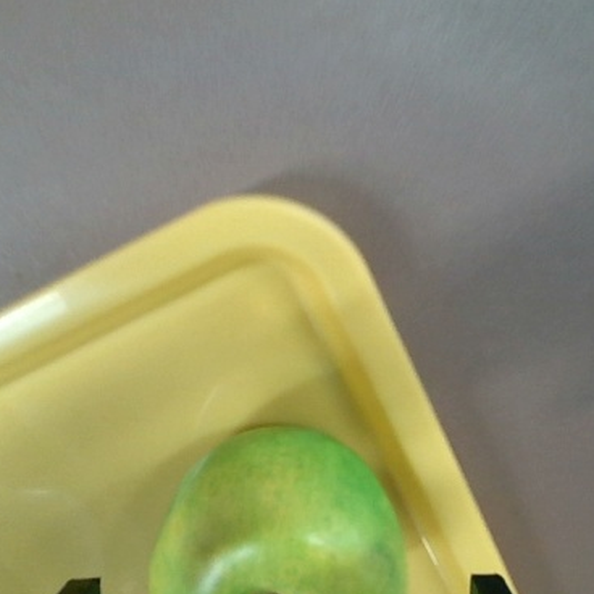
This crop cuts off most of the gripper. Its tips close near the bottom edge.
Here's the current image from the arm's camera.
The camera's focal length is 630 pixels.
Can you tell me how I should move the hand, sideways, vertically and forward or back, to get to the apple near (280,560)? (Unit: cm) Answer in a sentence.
The displacement from the fingertips to the apple near (280,560) in the end-effector frame is 0.3 cm to the left, 0.3 cm up and 1.1 cm forward.

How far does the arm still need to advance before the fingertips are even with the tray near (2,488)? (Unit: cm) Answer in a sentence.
To be level with the tray near (2,488), the gripper must still advance 7.0 cm.

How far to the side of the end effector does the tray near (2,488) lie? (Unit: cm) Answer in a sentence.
The side-to-side move that centers the gripper on the tray near (2,488) is 11.0 cm to the left.

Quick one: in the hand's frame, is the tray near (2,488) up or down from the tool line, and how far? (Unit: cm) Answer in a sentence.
The end-effector-frame vertical offset from the gripper line to the tray near (2,488) comes out to 0.4 cm up.

